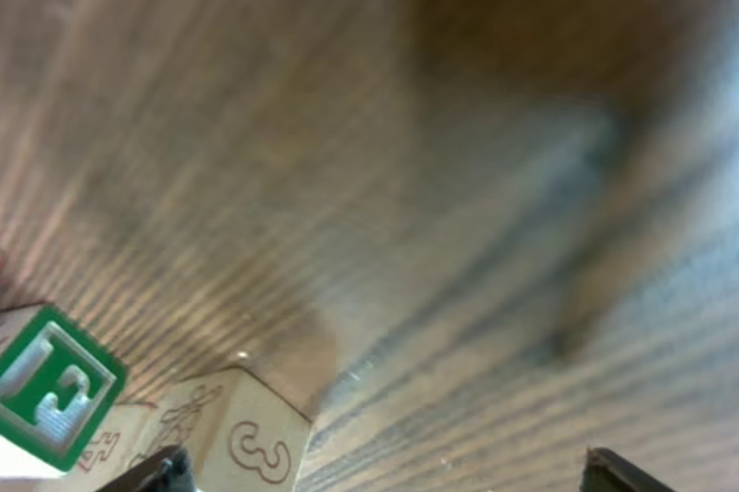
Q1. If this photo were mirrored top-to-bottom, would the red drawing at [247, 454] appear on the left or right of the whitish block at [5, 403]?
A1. right

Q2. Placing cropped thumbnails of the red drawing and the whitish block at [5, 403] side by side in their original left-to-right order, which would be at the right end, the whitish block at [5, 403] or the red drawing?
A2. the red drawing

